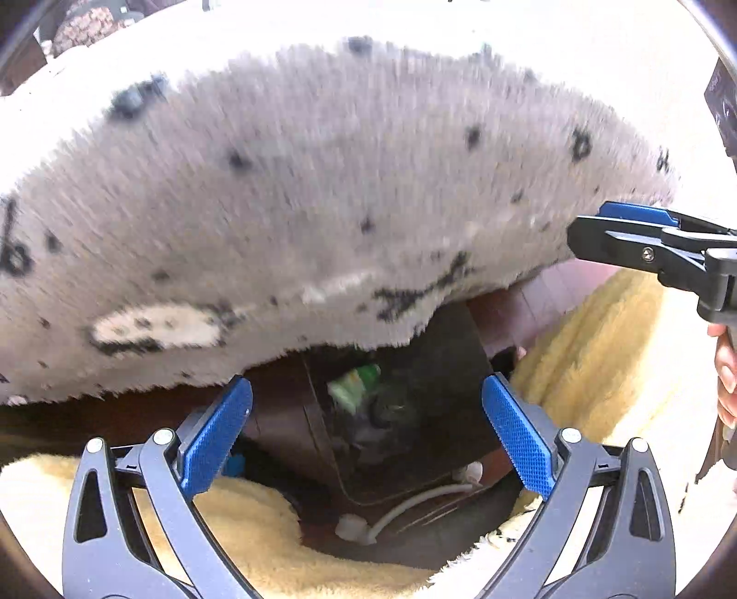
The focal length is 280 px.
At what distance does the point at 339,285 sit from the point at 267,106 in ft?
0.34

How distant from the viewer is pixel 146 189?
0.251 ft

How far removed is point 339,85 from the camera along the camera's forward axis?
3.31 inches

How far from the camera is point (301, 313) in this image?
0.569 feet

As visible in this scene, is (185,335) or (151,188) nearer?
(151,188)

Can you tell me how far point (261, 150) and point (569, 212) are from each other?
22.1 cm

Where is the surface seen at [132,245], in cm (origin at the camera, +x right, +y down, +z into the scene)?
(-9.8, -2.1, 8.6)

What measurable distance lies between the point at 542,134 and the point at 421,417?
407 mm

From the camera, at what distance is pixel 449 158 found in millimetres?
114

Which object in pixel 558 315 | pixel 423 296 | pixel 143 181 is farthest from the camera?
pixel 558 315

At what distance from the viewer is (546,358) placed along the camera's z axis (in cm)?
30.4

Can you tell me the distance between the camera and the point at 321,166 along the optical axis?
99mm

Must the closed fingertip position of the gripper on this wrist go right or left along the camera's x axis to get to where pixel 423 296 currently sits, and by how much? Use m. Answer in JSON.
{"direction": "right", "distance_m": 0.041}

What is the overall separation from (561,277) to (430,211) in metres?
0.72

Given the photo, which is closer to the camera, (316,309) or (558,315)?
(316,309)

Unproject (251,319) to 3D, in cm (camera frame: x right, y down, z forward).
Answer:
(-7.0, 1.3, 15.8)

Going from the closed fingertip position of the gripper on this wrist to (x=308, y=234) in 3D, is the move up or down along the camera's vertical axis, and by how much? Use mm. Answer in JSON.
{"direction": "up", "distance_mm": 62}

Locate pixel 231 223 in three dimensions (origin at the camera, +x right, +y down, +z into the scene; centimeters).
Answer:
(-5.5, -2.9, 10.0)

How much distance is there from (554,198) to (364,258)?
0.463ft

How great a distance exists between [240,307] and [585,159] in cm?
24.5

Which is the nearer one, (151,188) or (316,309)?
(151,188)

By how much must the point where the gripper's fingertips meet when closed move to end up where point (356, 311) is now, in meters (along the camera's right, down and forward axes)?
(-0.008, -0.024, 0.070)

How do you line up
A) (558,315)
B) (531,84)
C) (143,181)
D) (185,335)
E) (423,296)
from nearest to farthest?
(143,181), (531,84), (185,335), (423,296), (558,315)

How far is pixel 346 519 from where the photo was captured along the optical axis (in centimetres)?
34.6

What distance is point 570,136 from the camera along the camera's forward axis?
0.12 meters

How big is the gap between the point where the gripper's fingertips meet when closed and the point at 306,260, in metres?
0.06

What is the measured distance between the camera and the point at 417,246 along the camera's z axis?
0.517ft
